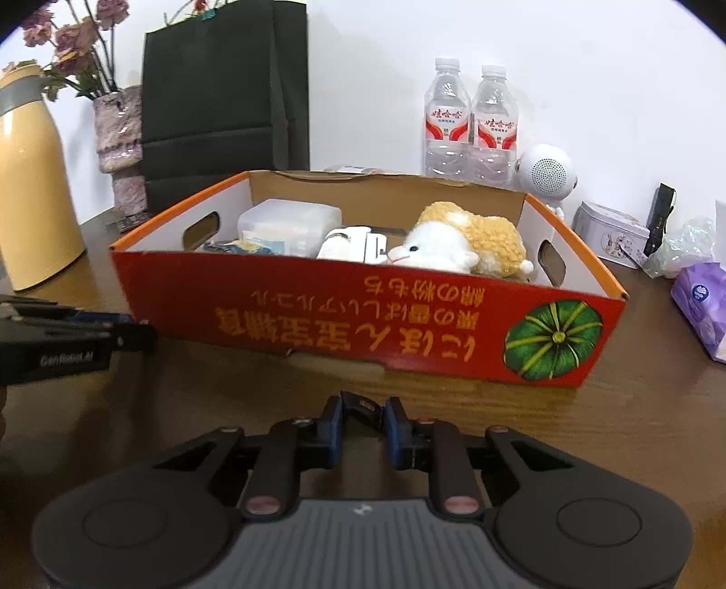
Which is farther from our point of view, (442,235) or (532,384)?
(442,235)

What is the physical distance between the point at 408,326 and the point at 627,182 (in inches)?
19.00

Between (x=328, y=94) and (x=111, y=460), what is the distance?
0.51 meters

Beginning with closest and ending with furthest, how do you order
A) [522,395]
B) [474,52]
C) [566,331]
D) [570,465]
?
[570,465], [566,331], [522,395], [474,52]

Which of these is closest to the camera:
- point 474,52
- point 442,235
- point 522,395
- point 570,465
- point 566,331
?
point 570,465

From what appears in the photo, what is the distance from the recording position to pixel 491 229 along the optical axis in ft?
0.87

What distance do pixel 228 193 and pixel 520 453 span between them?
0.35 m

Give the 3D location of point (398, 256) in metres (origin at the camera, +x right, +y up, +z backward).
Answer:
(0.024, 0.050, -0.239)

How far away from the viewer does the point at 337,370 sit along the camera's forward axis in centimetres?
19.8

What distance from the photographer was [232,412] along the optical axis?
169 millimetres

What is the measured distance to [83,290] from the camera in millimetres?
274

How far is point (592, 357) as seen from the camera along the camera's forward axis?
165mm

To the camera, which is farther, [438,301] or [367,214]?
[367,214]

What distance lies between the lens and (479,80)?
0.35m

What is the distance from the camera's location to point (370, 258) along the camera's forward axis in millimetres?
246

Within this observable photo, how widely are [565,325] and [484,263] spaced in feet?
0.40

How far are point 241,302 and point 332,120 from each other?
38.7cm

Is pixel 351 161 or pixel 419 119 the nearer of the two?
pixel 419 119

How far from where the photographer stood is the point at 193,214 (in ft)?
0.89

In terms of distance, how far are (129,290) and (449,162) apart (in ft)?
1.27

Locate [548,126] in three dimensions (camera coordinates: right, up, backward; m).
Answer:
(0.259, 0.282, -0.364)

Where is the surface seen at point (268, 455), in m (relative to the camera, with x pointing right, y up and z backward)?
(-0.023, -0.031, -0.075)

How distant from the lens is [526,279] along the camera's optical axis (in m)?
0.27
